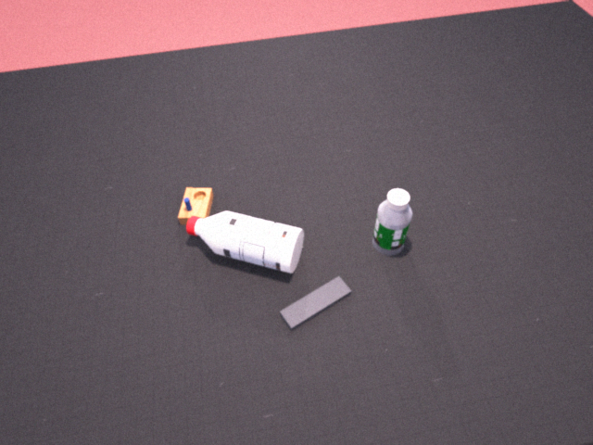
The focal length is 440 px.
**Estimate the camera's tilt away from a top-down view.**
39°

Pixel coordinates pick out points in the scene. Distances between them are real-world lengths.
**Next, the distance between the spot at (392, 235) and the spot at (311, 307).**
158 mm

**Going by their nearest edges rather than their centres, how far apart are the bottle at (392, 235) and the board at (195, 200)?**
274 mm

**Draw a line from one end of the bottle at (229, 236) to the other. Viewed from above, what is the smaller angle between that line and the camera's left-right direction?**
18°

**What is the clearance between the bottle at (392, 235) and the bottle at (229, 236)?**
110 mm

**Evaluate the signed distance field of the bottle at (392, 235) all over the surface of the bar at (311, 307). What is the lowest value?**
81 mm

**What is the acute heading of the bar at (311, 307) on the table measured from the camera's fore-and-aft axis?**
59°

